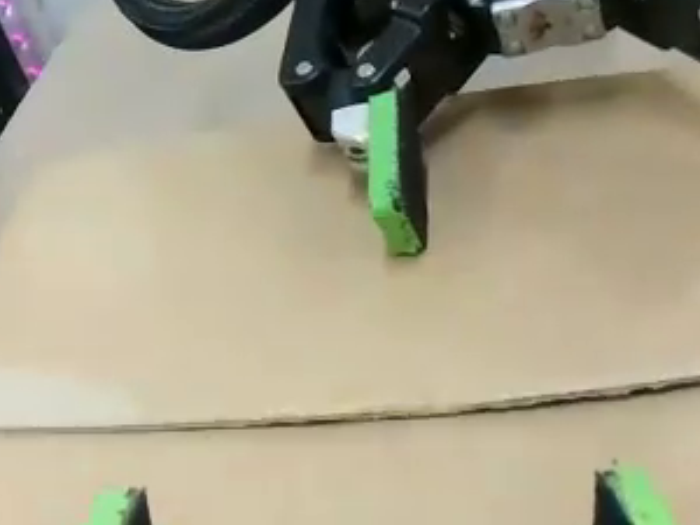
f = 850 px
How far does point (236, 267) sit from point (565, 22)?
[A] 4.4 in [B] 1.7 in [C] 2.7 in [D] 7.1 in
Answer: [A] 4.4 in
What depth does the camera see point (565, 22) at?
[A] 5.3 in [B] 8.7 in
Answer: [B] 8.7 in
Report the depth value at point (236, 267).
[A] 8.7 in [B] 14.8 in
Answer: [A] 8.7 in
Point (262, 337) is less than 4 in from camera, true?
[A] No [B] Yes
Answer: [A] No
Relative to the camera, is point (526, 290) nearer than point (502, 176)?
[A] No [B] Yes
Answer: [B] Yes
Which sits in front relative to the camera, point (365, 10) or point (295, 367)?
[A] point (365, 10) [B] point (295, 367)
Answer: [B] point (295, 367)
